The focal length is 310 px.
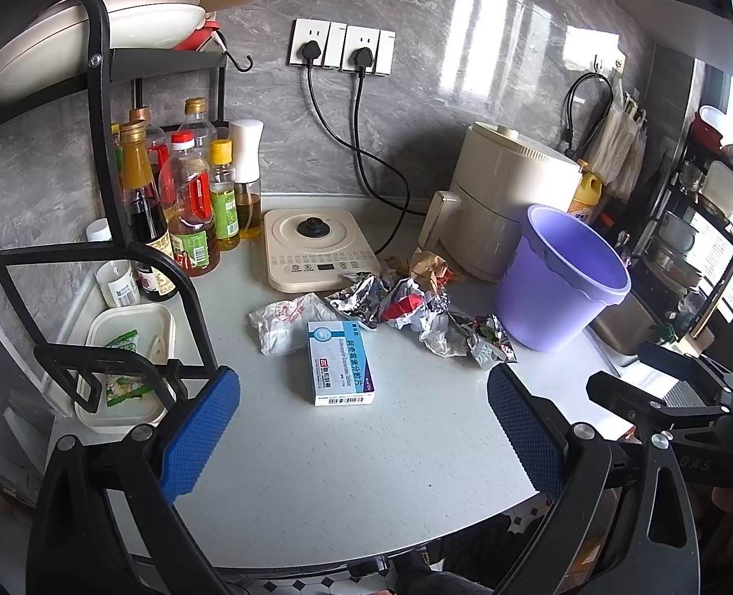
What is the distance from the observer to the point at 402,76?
0.473 metres

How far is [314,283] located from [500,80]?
56.5cm

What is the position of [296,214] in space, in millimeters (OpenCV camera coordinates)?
(-135, -159, 577)

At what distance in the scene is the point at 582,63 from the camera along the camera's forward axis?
470 mm

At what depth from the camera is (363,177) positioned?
0.600 metres

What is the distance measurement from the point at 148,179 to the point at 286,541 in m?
0.423

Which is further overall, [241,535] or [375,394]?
[375,394]

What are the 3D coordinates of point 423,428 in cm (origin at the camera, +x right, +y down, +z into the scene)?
(6.6, 15.0, 33.3)

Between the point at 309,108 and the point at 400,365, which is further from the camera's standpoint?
the point at 309,108

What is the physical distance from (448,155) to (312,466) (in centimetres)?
62.1

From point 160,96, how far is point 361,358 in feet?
1.839

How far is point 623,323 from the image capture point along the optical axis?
1.810 feet

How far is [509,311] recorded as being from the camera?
1.460ft

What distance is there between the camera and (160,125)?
1.360ft

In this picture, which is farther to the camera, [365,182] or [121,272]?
[365,182]

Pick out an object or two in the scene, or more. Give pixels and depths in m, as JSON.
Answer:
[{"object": "pale speckled desk", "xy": [342, 473], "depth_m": 0.279}]

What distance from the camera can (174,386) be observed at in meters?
0.245

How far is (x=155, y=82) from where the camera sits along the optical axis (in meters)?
0.358
